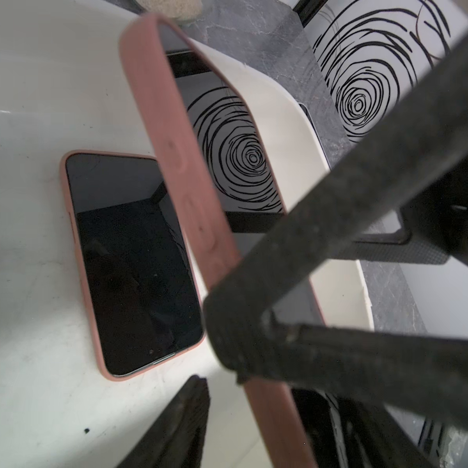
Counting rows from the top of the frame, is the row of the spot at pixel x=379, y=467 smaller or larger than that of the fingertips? Larger
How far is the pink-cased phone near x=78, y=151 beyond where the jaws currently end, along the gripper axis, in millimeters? About 128 mm
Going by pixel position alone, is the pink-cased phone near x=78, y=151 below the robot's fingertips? No
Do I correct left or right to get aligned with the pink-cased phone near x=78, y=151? Left
